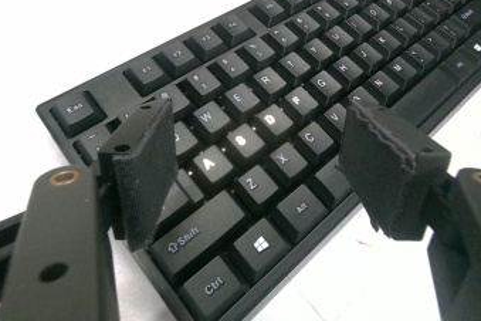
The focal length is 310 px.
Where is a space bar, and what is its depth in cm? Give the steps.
Pixel: (416, 105)
Edges: (416, 86), (436, 108)
Apparent size = √((436 − 416)² + (108 − 86)²) = 30 px
True size ≈ 1.6 cm
Distance from the camera = focal length × true size ÷ apparent size = 310 × 1.6 ÷ 30 = 16.5 cm
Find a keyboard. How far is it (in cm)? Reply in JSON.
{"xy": [396, 44], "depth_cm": 18.2}
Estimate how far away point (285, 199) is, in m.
0.132
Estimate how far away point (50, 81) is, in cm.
16.7
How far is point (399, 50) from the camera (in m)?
0.184
